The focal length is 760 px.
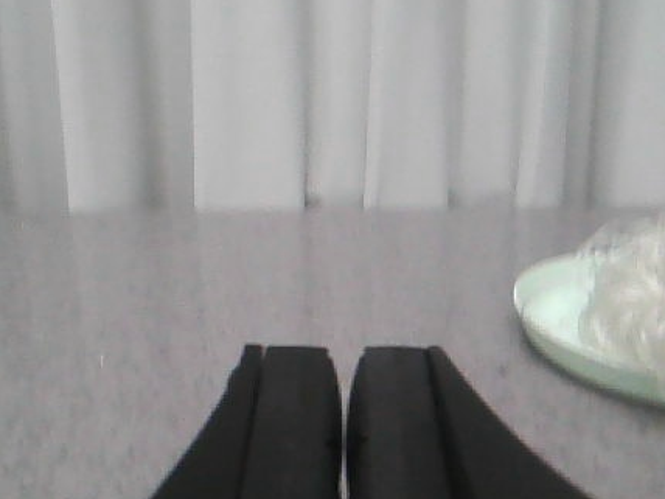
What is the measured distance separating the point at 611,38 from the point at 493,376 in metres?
0.449

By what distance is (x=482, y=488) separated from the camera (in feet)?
0.253

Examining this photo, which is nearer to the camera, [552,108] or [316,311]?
[316,311]

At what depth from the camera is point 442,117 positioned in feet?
2.308

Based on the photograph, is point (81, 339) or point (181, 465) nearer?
point (181, 465)

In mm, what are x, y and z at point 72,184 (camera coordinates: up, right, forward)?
(60, -239, 706)

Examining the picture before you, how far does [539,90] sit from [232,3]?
0.940 ft

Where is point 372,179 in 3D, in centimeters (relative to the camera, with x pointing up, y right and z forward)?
(6.6, 3.7, 71.2)

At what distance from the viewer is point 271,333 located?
0.442 meters

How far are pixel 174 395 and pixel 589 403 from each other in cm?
19.8

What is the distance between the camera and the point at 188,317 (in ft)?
1.532

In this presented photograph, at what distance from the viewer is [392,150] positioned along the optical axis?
0.706 meters

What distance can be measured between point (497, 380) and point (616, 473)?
8.6cm

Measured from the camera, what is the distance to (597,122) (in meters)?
0.733

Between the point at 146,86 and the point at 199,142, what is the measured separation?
7.4cm

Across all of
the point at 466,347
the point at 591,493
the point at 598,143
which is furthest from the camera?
the point at 598,143

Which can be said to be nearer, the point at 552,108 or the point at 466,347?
the point at 466,347

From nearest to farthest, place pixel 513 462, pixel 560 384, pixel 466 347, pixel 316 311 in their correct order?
pixel 513 462 → pixel 560 384 → pixel 466 347 → pixel 316 311

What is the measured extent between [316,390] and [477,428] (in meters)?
0.023

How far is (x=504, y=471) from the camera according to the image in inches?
3.17

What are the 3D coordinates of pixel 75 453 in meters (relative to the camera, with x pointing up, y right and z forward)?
(-0.085, -0.108, 0.327)

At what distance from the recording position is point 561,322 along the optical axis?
442mm

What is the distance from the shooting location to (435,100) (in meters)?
0.696
